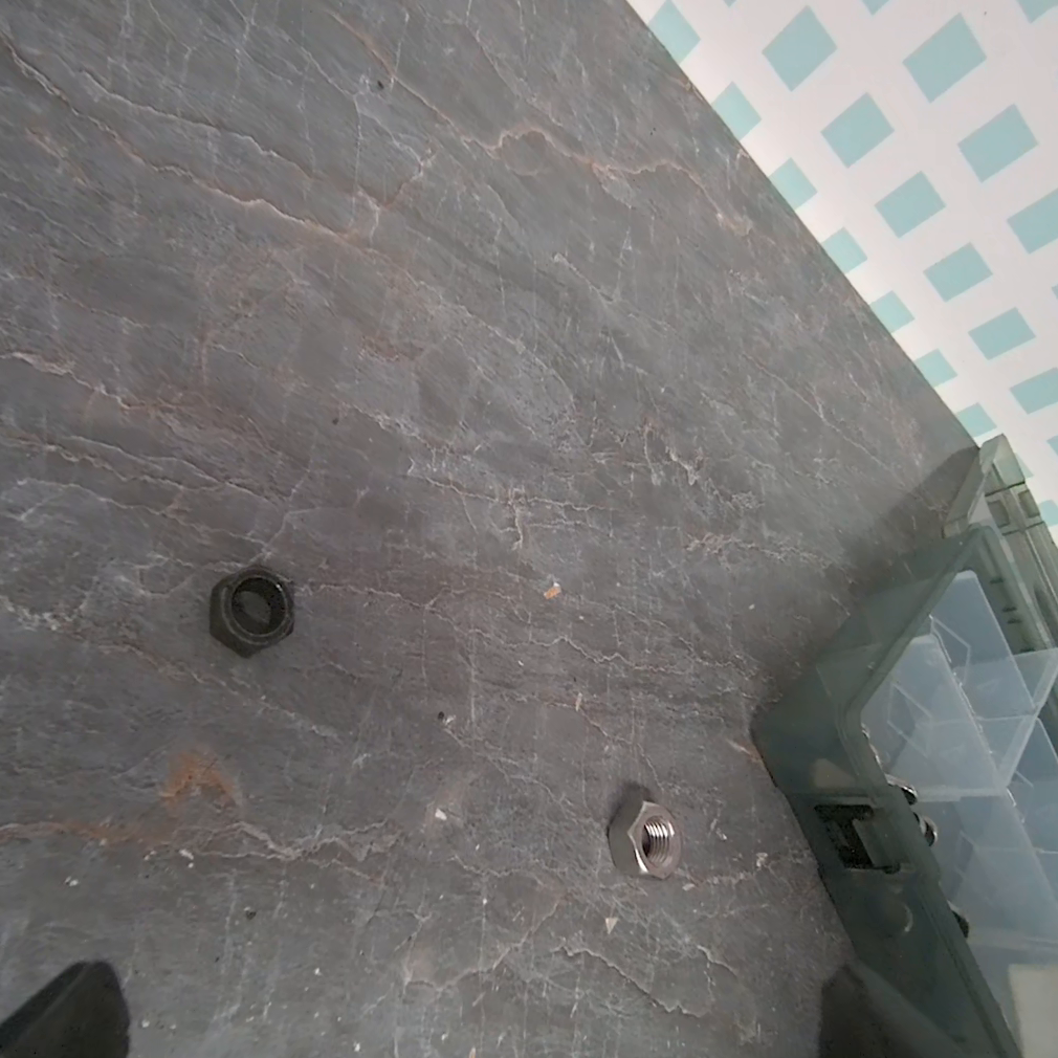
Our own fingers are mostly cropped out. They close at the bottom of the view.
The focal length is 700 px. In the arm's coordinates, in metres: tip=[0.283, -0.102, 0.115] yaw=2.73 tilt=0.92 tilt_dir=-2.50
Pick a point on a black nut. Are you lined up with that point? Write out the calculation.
Black nut: at (249, 599)
Spot straight below the gripper: (226, 931)
Offset right in the image ≈ -0.003 m
Offset up in the image ≈ 0.081 m
Image right, in the arm's axes = (cos(yaw), sin(yaw)) = (cos(2.73), sin(2.73)) = (-0.916, 0.400)
Image up, in the arm's axes = (-sin(yaw), cos(yaw)) = (-0.400, -0.916)
Move = offset right · image right + offset up · image up = -0.003 · (-0.916, 0.400) + 0.081 · (-0.400, -0.916) = (-0.030, -0.075) m
New position = tip + move = (0.283, -0.102) + (-0.030, -0.075) = (0.253, -0.177) m
Distance to move = √((-0.030)² + (-0.075)²) = 0.081 m
Lined up (within 0.02 m)? 0.081 ≥ 0.02, so no
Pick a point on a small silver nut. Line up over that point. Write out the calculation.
Small silver nut: at (640, 831)
Spot straight below the gripper: (226, 931)
Offset right in the image ≈ 0.137 m
Offset up in the image ≈ 0.022 m
Image right, in the arm's axes = (cos(yaw), sin(yaw)) = (cos(2.73), sin(2.73)) = (-0.916, 0.400)
Image up, in the arm's axes = (-sin(yaw), cos(yaw)) = (-0.400, -0.916)
Move = offset right · image right + offset up · image up = 0.137 · (-0.916, 0.400) + 0.022 · (-0.400, -0.916) = (-0.134, 0.035) m
New position = tip + move = (0.283, -0.102) + (-0.134, 0.035) = (0.149, -0.067) m
Distance to move = √((-0.134)² + 0.035²) = 0.138 m
Lined up before moving (within 0.02 m)? 0.138 ≥ 0.02, so no
